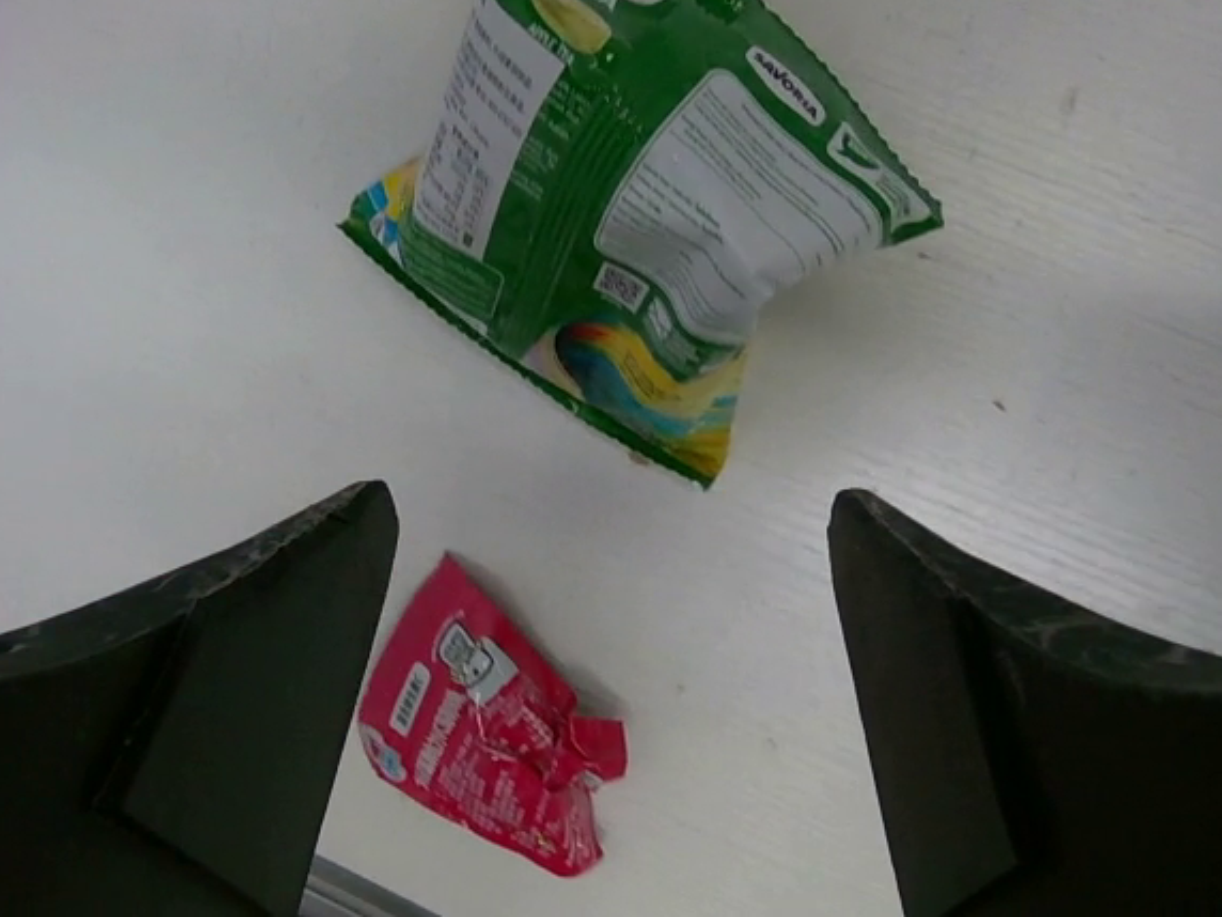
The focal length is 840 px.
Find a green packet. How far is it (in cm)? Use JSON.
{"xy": [646, 159], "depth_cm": 17.7}
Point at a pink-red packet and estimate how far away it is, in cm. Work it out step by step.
Location: (471, 725)
Edges: (388, 638), (600, 847)
Size in the image = √((600 − 388)² + (847 − 638)²) = 298 px
True size ≈ 10.4 cm
Depth = focal length × true size ÷ size in the image = 840 × 10.4 ÷ 298 = 29.3 cm
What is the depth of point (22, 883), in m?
0.066
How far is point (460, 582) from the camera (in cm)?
27.6
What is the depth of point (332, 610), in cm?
12.2
